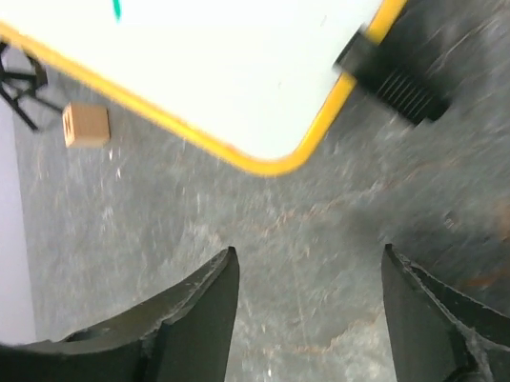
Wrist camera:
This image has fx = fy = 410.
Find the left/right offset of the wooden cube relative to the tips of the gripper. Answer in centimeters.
left: 19.4

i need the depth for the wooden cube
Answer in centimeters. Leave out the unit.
35.3

